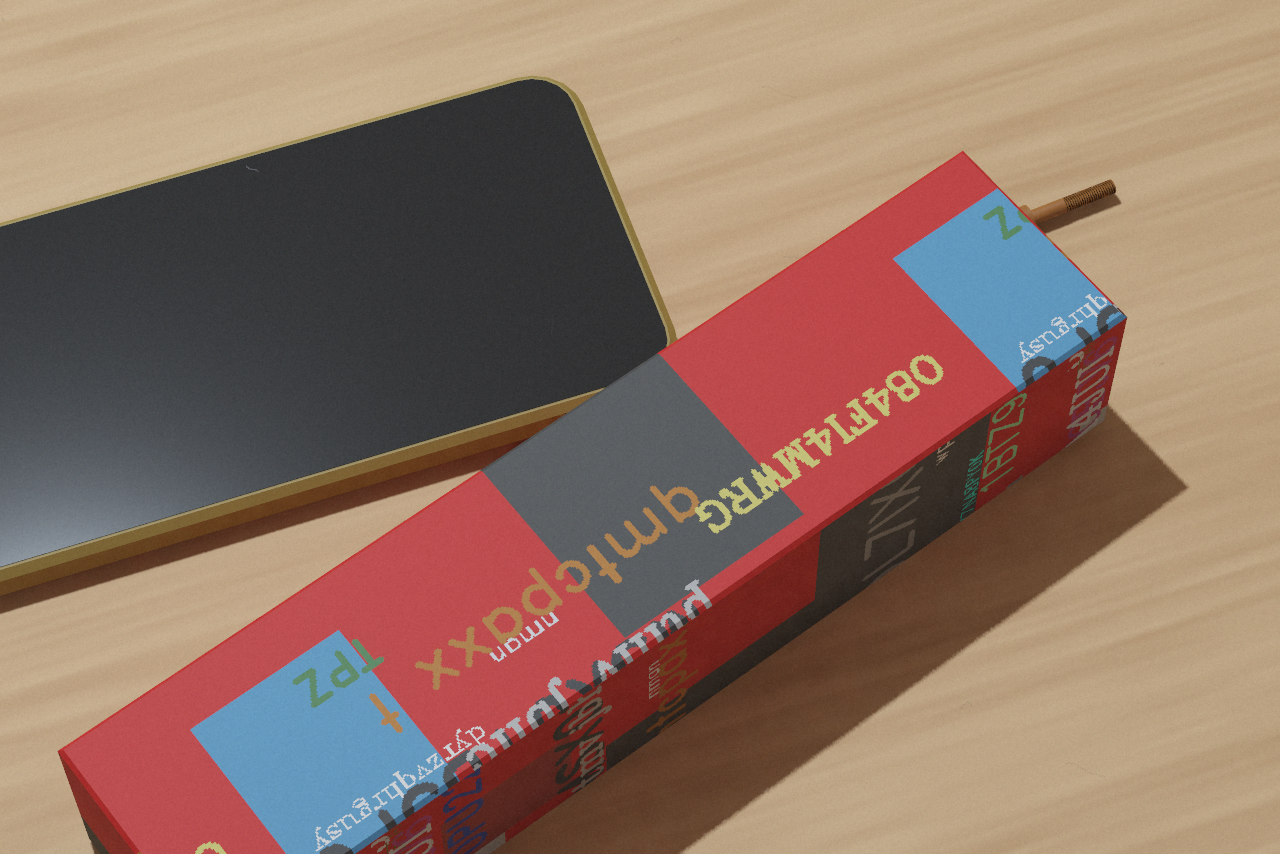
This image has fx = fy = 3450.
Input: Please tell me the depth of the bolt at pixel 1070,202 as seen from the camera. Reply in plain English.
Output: The bolt at pixel 1070,202 appears at a camera distance of 26.1 in.
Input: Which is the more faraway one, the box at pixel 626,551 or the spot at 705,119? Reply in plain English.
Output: Of the box at pixel 626,551 and the spot at 705,119, the one with the larger depth is the spot at 705,119.
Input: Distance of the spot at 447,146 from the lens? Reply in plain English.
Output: The z-distance from the camera to the spot at 447,146 is 26.1 in.
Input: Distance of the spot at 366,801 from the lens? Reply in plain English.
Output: The depth of the spot at 366,801 is 22.2 in.
